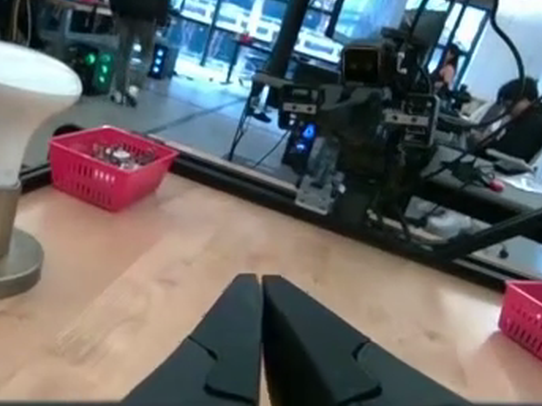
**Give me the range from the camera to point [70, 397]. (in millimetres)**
302 mm.

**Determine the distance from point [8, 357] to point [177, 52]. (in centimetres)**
Somewhere around 456 cm.

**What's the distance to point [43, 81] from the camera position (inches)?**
13 in or so.

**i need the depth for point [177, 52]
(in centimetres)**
458 cm from the camera.

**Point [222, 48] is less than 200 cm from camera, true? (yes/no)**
no

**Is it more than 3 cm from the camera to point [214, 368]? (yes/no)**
yes

